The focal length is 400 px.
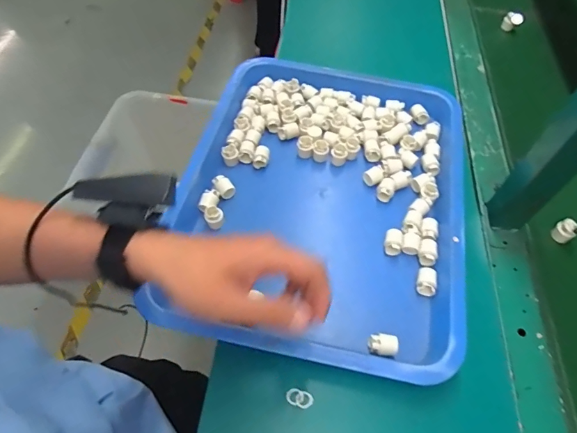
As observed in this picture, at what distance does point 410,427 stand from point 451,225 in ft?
0.741

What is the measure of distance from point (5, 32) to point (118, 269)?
2.579m

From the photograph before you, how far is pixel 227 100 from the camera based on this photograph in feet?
1.899

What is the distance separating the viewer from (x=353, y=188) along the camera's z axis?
534 millimetres

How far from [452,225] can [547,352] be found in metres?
0.166

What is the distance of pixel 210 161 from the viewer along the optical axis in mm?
535

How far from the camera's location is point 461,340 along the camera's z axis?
1.272 feet

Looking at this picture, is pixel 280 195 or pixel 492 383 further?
pixel 280 195

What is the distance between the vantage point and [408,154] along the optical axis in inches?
21.52

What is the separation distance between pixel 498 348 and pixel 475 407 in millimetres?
65

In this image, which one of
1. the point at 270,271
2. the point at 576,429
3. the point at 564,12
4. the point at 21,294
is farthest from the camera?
the point at 21,294

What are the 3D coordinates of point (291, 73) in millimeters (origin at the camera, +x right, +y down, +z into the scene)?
(5, -226, 634)

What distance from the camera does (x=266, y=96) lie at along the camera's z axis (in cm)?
61.5

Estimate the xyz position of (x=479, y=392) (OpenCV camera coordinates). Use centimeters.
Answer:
(19.1, 17.5, 39.4)

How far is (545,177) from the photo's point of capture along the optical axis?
0.410m

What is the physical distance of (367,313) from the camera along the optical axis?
17.81 inches

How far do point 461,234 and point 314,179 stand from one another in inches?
7.78

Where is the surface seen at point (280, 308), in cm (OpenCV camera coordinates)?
(-0.5, 6.5, 28.6)

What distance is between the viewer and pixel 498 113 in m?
0.634

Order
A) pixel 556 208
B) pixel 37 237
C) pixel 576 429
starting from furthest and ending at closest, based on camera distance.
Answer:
pixel 556 208 → pixel 576 429 → pixel 37 237

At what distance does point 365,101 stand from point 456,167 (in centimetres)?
17.0

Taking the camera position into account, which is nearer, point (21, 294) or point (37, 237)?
point (37, 237)

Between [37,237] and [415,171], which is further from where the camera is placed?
[415,171]
